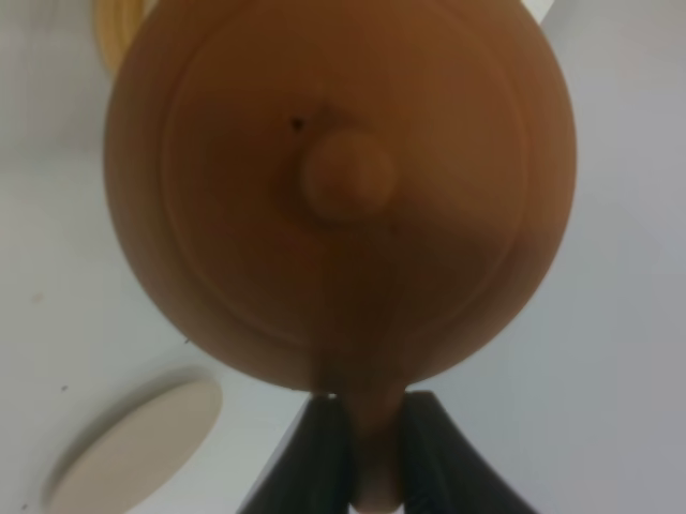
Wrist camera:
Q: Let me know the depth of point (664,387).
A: Maybe 0.476 meters.
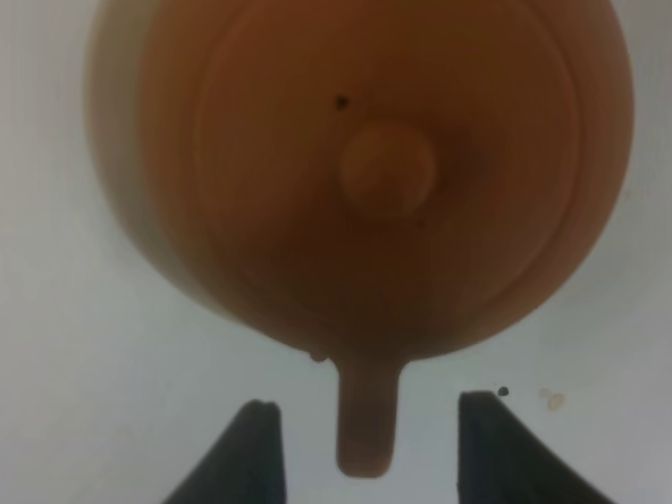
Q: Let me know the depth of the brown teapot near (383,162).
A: Maybe 0.138 meters.
